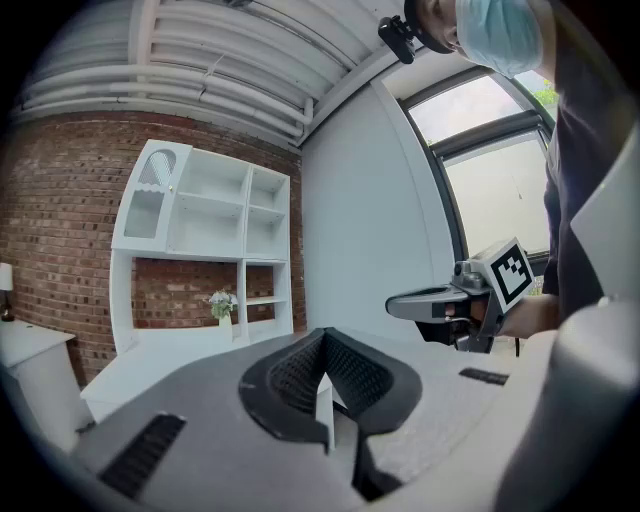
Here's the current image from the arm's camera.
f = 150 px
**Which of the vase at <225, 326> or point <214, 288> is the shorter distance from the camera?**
the vase at <225, 326>

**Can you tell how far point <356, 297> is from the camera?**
About 96.9 centimeters.

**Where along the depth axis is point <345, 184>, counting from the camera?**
Point <345, 184> sits about 110.9 centimeters away.

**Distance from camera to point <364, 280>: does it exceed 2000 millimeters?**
no

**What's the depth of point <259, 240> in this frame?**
113.2 centimeters, roughly.

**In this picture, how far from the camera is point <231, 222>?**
It's 100.6 centimeters away.

